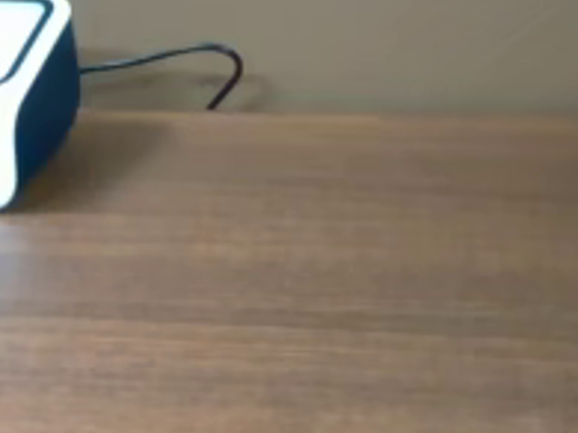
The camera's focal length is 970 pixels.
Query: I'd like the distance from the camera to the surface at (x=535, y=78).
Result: 61.8 cm
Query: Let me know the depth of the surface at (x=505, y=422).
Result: 37.2 cm
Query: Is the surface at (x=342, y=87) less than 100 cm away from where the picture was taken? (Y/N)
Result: Y
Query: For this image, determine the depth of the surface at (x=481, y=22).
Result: 60.4 cm
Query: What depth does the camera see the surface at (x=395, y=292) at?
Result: 45.1 cm
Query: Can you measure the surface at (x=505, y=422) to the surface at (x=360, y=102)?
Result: 31.4 cm
